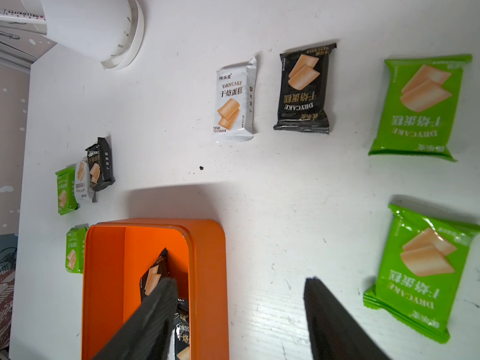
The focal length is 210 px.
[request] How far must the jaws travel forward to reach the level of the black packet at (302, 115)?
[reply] Estimated 5.4in.
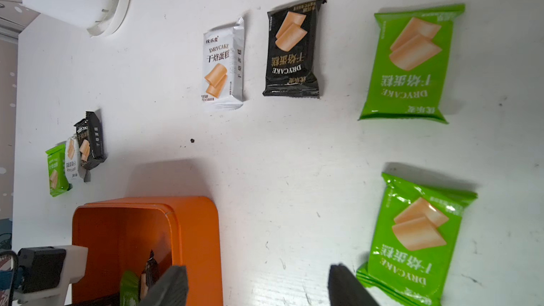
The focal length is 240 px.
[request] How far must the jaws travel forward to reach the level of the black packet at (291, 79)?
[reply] Estimated 5.7in.
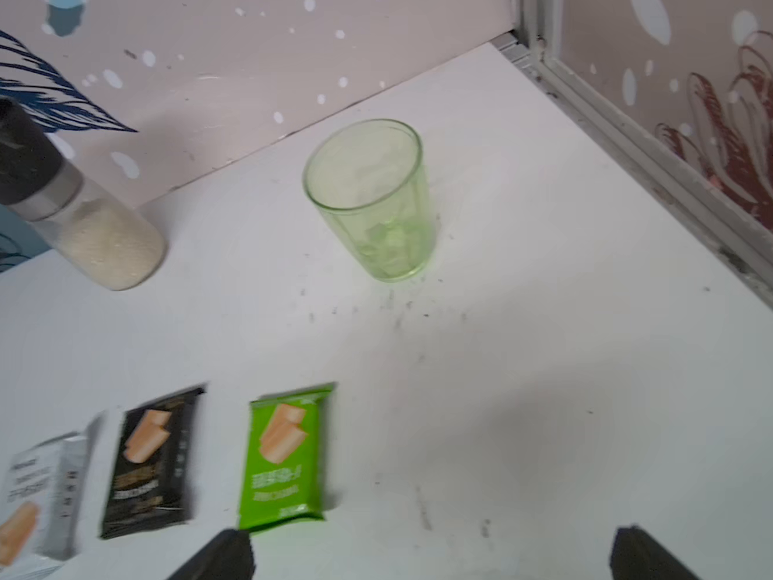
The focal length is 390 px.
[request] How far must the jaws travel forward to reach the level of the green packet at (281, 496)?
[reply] Estimated 3.4in.
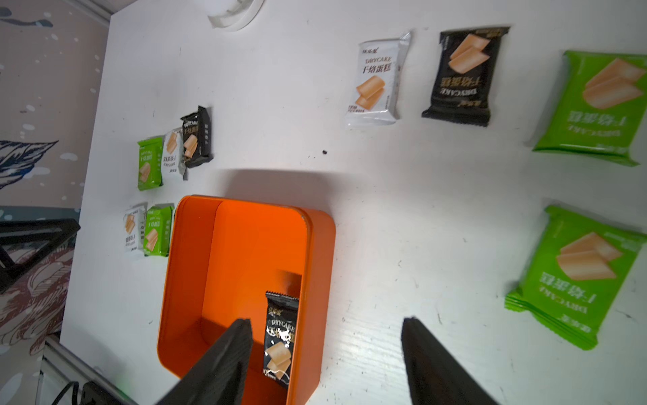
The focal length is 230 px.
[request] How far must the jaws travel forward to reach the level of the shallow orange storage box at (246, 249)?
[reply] Estimated 6.7in.
